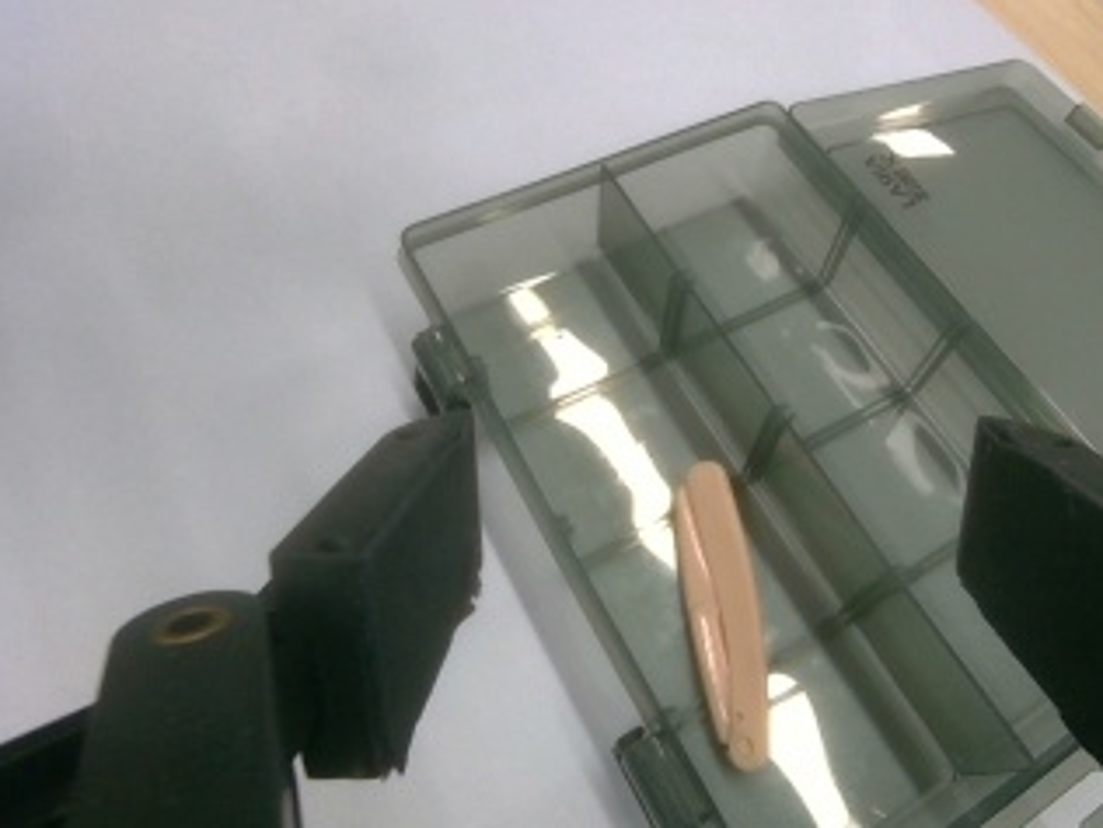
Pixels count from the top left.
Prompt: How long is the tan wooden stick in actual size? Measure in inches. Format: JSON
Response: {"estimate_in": 3}

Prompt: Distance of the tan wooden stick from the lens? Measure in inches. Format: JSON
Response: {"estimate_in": 8}

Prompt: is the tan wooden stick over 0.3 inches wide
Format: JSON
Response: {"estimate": true}

